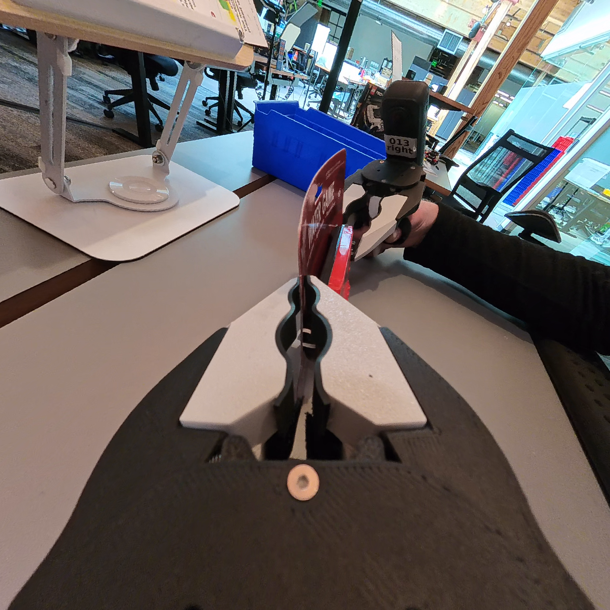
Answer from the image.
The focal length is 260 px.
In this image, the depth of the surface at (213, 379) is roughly 75 millimetres.
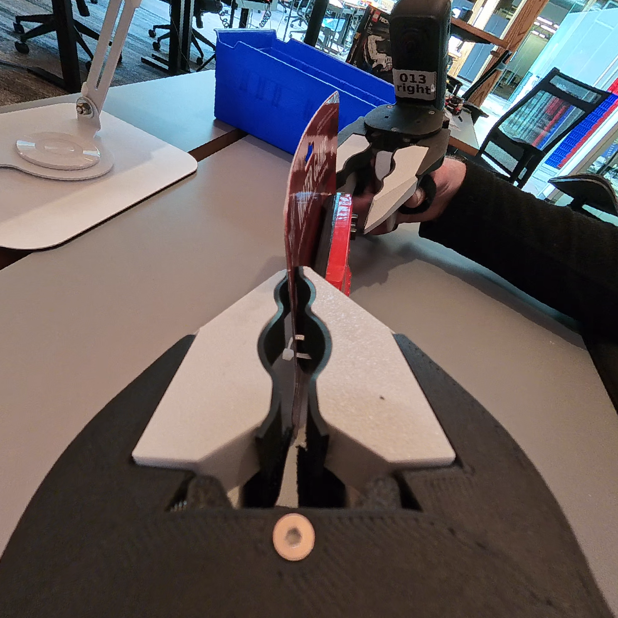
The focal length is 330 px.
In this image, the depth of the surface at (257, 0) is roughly 2852 millimetres.
